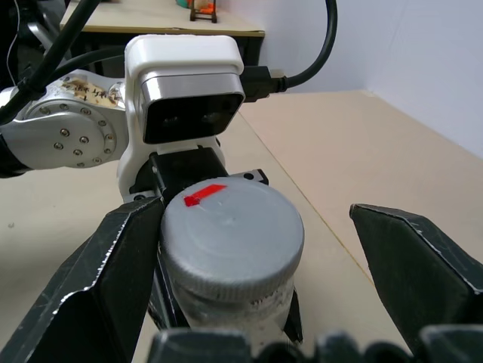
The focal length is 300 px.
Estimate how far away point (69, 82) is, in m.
0.181
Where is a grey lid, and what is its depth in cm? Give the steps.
Location: (233, 235)
Edges: (164, 238), (303, 238)
Apparent size = 303 - 164 = 139 px
Physical size: about 4.3 cm
Depth = focal length * physical size / apparent size = 300 * 4.3 / 139 = 9.3 cm
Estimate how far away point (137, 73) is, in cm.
11.4
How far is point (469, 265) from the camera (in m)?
0.062
